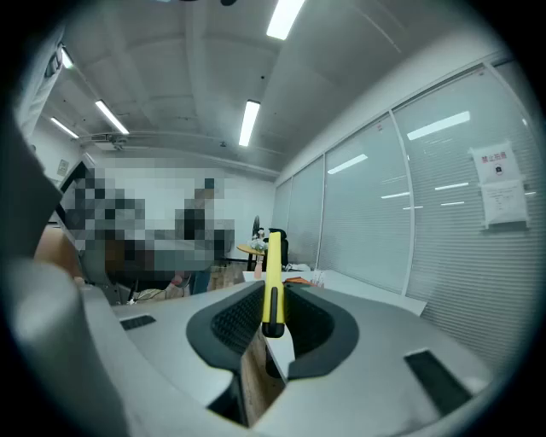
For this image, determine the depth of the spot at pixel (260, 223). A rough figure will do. about 3.8 meters
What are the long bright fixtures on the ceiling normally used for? Lighting the room
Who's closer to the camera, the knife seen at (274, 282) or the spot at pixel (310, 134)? the knife seen at (274, 282)
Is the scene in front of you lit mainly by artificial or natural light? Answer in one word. Artificial
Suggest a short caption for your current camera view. Gripper holding a yellow tool in an office
